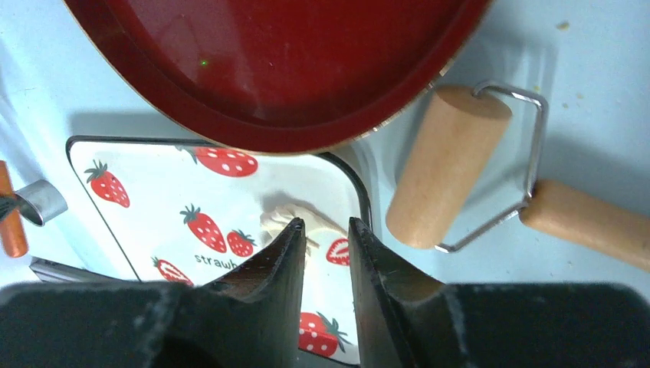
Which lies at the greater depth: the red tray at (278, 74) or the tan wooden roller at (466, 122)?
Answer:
The red tray is further away.
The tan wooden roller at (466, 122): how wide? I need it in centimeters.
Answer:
3.8cm, roughly.
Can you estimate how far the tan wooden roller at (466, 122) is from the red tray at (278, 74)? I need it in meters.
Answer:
Somewhere around 0.128m.
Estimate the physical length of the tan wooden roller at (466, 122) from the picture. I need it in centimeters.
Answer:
close to 9.5cm
